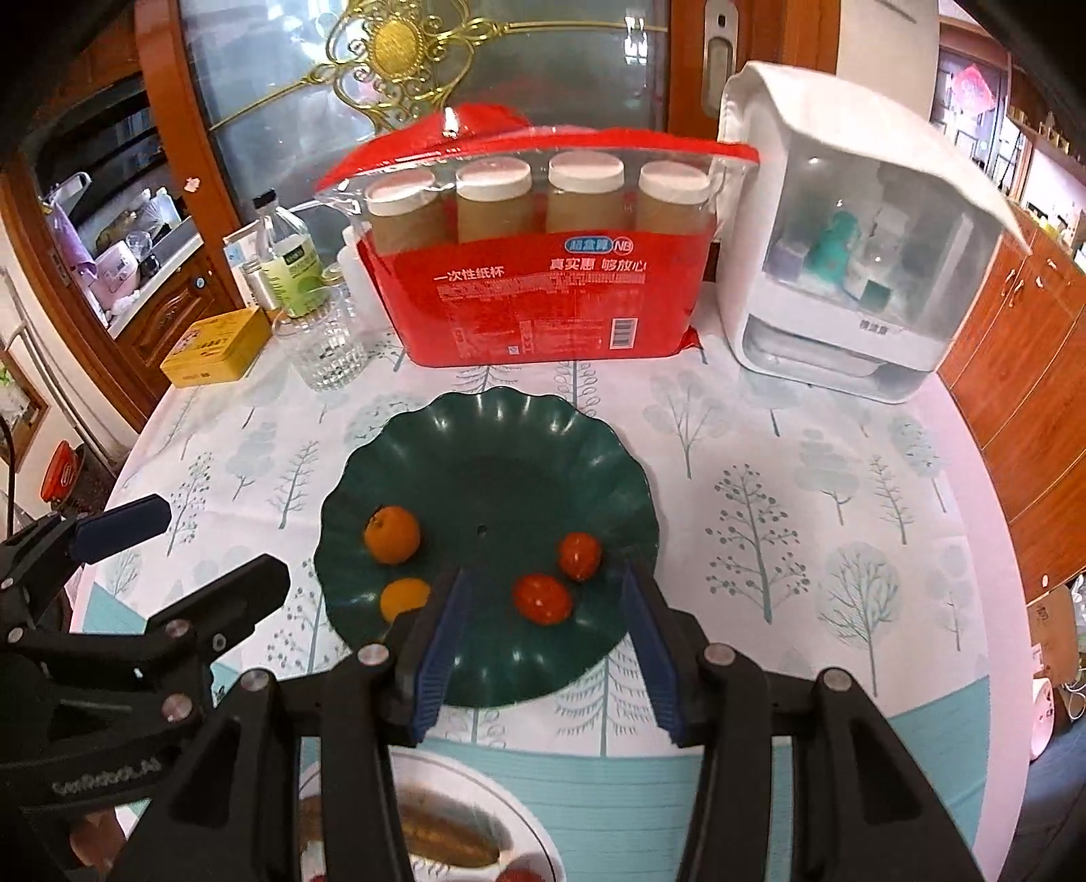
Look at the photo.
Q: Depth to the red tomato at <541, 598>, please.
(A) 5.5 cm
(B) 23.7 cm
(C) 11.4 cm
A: B
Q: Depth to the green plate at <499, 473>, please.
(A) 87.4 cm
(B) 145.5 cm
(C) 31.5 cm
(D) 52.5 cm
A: C
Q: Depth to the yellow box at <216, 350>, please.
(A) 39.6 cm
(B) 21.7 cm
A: A
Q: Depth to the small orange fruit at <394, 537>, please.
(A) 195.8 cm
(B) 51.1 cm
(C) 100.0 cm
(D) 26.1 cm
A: D
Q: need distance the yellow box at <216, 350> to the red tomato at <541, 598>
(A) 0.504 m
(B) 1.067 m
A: A
